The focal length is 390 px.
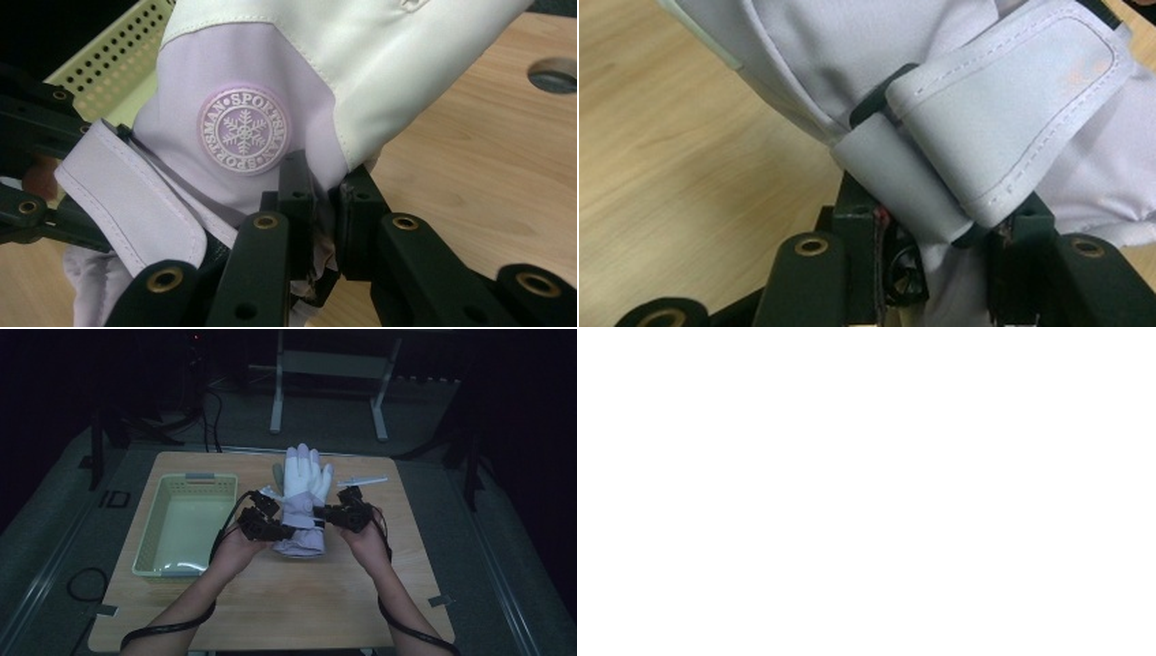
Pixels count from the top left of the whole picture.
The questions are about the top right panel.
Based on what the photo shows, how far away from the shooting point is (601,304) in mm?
200

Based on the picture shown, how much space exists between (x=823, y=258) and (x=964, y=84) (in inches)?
1.58

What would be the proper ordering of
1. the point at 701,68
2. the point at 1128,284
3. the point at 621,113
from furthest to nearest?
the point at 701,68
the point at 621,113
the point at 1128,284

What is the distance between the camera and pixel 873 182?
80 mm

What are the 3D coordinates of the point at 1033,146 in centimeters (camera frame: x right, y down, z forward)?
(3.1, -0.3, 7.1)

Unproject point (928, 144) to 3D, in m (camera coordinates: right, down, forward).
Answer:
(0.011, -0.003, 0.071)

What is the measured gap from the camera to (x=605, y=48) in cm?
25.9

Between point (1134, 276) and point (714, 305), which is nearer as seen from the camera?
point (1134, 276)

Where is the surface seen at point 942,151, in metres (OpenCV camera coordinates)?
(0.014, -0.002, 0.070)

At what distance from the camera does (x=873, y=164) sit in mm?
78

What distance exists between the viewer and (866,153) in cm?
7.8

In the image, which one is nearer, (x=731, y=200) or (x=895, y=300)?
(x=895, y=300)

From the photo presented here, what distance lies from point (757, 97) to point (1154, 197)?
231mm

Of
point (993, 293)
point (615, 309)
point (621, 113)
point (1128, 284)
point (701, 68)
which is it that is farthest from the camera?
point (701, 68)

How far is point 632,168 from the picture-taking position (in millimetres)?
231

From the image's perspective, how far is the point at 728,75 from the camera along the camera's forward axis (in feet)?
0.876

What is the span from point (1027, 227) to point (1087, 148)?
0.027 metres

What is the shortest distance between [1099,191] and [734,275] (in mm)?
189

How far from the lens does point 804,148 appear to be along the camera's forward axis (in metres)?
0.256

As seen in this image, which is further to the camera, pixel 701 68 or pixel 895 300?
pixel 701 68

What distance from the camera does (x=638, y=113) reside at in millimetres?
245

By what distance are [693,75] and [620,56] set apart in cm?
4.6

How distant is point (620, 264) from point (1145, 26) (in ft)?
1.544
